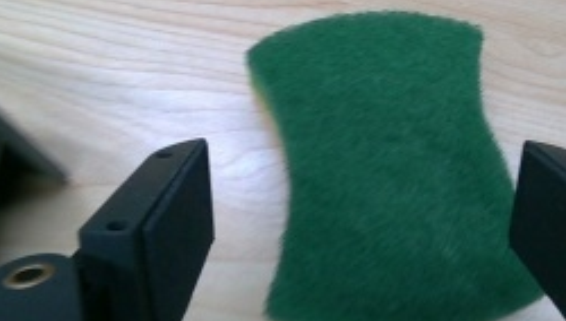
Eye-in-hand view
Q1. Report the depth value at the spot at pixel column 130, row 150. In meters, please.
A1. About 0.175 m.

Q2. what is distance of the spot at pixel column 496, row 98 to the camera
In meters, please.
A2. About 0.172 m.

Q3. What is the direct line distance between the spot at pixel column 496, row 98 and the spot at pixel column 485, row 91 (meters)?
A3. About 0.005 m.

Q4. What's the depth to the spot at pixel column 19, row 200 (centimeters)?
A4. About 17.0 cm.

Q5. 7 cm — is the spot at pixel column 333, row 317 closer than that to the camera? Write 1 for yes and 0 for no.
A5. 0

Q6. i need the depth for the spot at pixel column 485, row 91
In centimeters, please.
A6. About 17.3 cm.

